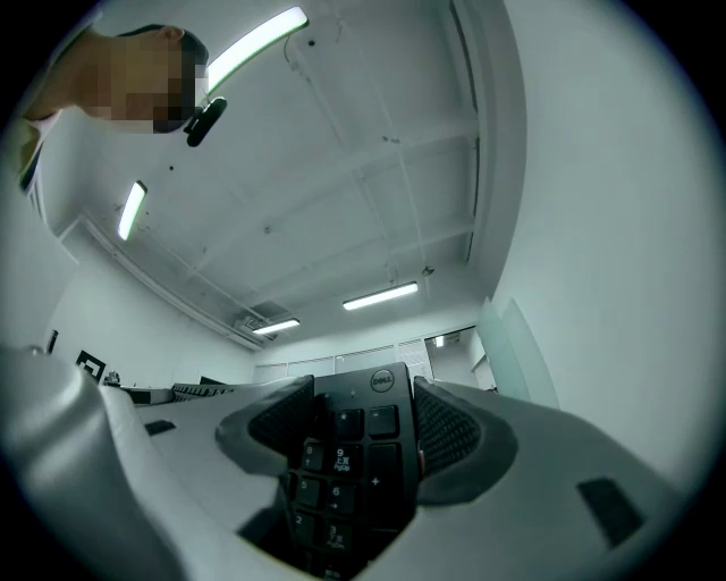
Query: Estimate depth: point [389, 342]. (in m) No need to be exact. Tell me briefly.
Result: Estimated at 2.9 m.
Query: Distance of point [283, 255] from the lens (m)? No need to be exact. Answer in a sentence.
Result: It's roughly 2.8 m from the lens.
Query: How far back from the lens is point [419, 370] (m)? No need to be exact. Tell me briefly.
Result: Around 2.5 m.
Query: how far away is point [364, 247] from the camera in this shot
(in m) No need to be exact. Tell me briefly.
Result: Close to 2.8 m.
